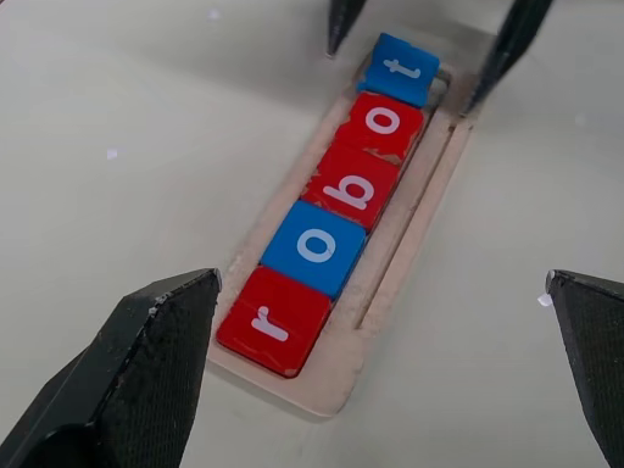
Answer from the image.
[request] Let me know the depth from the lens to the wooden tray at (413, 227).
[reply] 18.9 centimeters
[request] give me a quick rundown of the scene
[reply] A light wooden tray sits on a pale surface and holds a row of red and blue letter tiles spelling "robot". The tile with the t at the far end is tilted rather than lying flat like the others. Dark gripper parts show at the edges of the view.
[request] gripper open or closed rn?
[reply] Open
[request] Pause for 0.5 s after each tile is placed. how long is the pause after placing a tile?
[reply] The pause is 0.5 s.
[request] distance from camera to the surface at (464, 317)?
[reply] 17.6 centimeters
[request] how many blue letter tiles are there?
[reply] There are two blue letter tiles.
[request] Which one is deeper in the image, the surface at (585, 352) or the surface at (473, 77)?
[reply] the surface at (473, 77)
